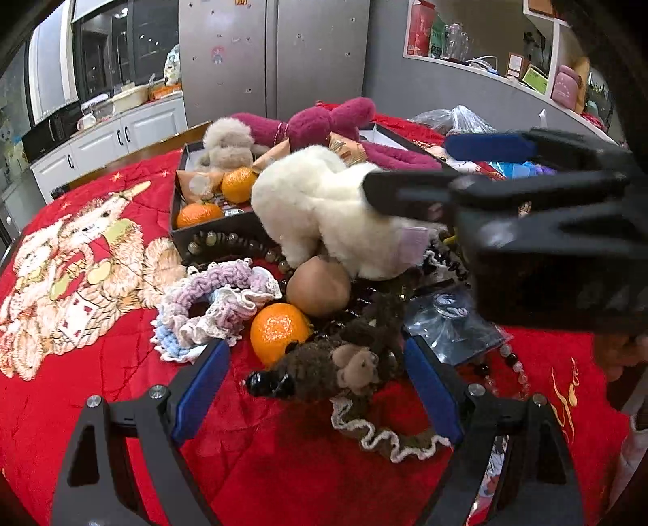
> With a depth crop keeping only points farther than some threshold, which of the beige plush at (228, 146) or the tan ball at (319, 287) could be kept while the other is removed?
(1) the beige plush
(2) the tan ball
1
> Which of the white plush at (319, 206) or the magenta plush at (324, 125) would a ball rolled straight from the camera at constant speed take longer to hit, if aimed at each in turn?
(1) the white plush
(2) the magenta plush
2
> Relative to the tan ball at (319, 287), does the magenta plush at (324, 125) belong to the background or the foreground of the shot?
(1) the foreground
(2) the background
2
